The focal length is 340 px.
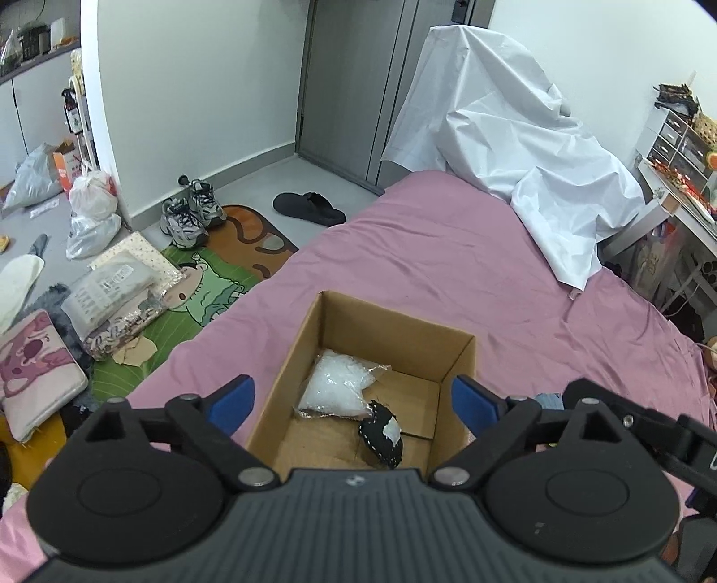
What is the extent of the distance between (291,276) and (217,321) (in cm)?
11.4

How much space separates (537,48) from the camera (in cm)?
69.4

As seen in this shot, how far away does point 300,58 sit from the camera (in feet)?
3.951

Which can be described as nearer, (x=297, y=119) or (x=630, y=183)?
(x=630, y=183)

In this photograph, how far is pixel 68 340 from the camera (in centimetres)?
72.1

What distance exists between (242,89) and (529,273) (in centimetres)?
124.8

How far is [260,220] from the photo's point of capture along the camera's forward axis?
1197 mm

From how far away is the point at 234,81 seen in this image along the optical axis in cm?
104.5

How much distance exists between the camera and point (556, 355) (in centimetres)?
39.8

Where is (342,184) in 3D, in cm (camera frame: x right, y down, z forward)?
(-5.5, -51.6, 144.4)

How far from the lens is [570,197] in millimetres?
635

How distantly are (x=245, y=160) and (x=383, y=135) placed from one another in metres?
0.619

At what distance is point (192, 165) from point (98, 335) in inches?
30.17

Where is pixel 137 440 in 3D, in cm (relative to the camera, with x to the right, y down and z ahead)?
(-5.3, 3.4, 6.3)

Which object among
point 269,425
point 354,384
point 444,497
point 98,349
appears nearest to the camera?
point 444,497

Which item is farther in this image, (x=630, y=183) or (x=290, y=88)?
(x=290, y=88)

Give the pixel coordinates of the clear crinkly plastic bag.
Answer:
(336,388)

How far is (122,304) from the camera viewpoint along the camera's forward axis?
79.8 cm

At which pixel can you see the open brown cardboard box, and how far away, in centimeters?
(462, 354), 30.4 centimeters
